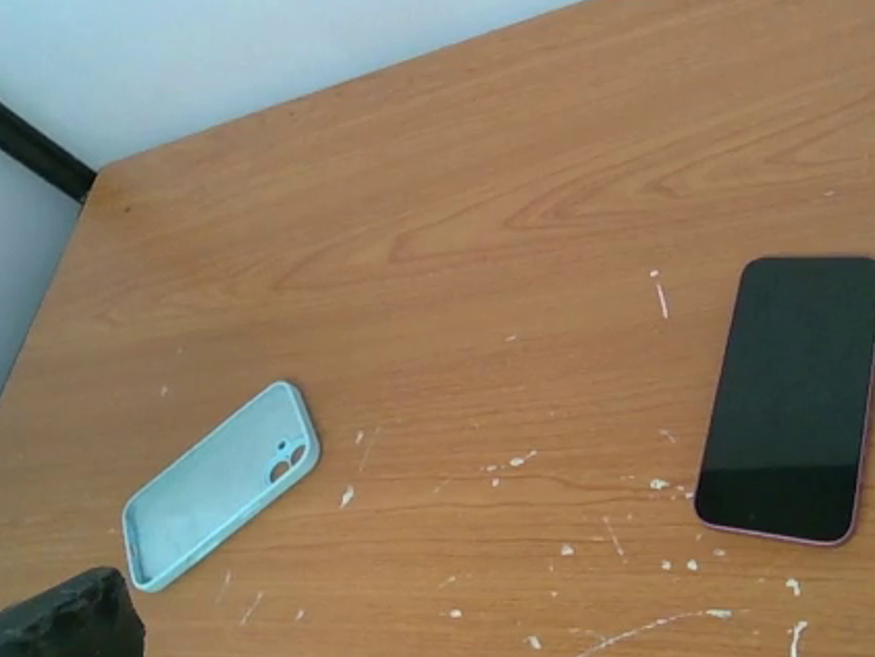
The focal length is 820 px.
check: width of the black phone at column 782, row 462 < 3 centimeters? no
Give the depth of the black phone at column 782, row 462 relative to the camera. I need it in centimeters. 36.8
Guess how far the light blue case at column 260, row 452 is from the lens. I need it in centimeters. 53.2
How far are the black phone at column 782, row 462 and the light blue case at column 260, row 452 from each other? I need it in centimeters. 33.3
